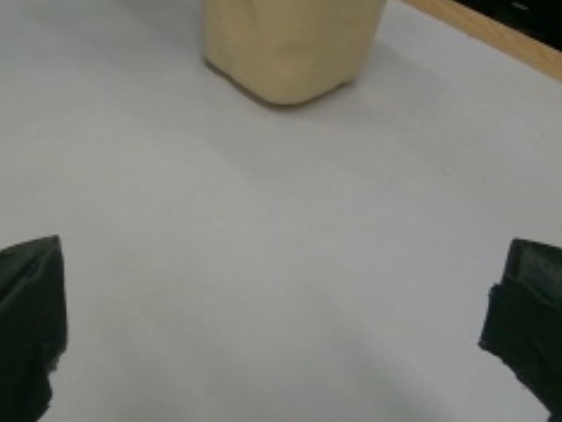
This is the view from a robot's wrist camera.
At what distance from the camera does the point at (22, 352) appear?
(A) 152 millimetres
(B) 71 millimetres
(B) 71 millimetres

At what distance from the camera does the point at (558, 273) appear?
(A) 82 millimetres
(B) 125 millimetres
(A) 82 millimetres

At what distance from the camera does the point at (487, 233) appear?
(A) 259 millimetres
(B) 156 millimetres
(A) 259 millimetres

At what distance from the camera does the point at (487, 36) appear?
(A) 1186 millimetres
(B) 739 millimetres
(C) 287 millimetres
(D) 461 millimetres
(D) 461 millimetres

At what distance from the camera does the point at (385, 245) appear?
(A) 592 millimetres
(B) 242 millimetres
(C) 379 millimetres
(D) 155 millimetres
(B) 242 millimetres

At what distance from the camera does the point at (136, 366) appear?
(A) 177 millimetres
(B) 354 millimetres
(A) 177 millimetres

